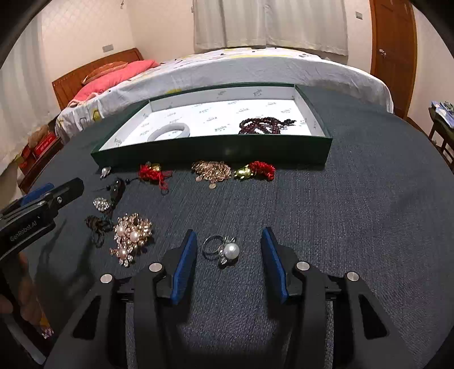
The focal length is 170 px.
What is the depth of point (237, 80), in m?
0.506
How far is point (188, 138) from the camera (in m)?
0.172
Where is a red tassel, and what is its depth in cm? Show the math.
Location: (257, 167)
Edge pixels: (250, 163), (274, 175)
Apparent span = √((274 − 250)² + (175 − 163)²) = 27 px
Actual span ≈ 2.6 cm
Depth = focal length × actual span / apparent span = 170 × 2.6 / 27 = 16.4 cm
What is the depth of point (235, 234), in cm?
13.3
